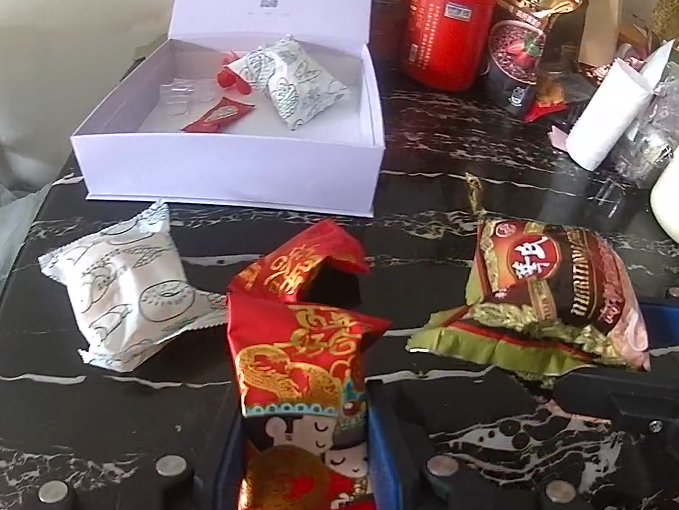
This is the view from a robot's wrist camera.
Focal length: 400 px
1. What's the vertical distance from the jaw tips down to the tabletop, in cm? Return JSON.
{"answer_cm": 6.9}
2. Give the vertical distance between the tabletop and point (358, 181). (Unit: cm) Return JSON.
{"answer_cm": 3.2}
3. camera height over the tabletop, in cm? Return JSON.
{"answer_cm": 19.4}
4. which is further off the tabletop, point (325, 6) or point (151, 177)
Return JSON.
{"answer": "point (325, 6)"}
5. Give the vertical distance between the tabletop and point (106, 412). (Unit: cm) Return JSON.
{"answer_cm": 0.0}
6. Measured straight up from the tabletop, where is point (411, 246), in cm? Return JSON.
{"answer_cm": 0.0}
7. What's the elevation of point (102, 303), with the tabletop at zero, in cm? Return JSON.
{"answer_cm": 3.7}
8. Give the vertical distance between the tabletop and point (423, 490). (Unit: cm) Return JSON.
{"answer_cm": 11.1}
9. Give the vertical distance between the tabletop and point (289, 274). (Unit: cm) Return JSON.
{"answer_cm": 2.4}
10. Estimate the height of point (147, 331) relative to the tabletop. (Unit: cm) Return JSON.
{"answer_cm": 3.1}
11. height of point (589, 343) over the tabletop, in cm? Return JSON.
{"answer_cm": 10.6}
